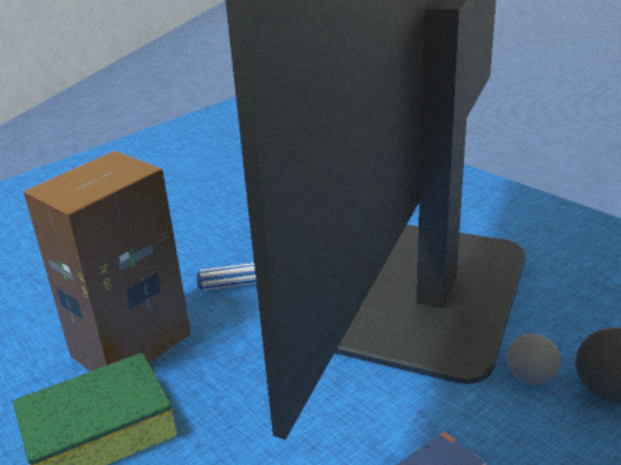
1. farther from camera: the screwdriver located at column 226, row 277 than the point at column 451, row 440?
Yes
2. How far do you reckon the point at column 425, row 448 is from the ball located at column 617, row 365 (cm)?
Approximately 15.8 cm
3. depth of the box located at column 111, row 259
In cm, please.
Approximately 55.8 cm
4. Who's closer to the camera, the point at column 466, row 274 or the monitor located at column 364, row 94?
The monitor located at column 364, row 94
5. Quick one: depth of the ball located at column 617, row 365 (cm)?
Approximately 54.1 cm
6. Relative to the camera, is the point at column 479, row 376 farther off than the point at column 252, row 178?
Yes
